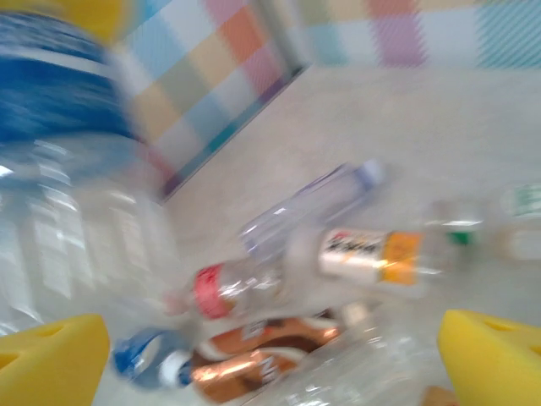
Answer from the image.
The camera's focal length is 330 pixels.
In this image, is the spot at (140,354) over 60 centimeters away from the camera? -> no
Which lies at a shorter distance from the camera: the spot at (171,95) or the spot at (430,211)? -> spot at (430,211)
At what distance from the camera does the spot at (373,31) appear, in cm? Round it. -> 57
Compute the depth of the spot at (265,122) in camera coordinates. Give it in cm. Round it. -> 66
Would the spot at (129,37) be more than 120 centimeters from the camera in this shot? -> no
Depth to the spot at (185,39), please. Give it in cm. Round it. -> 66
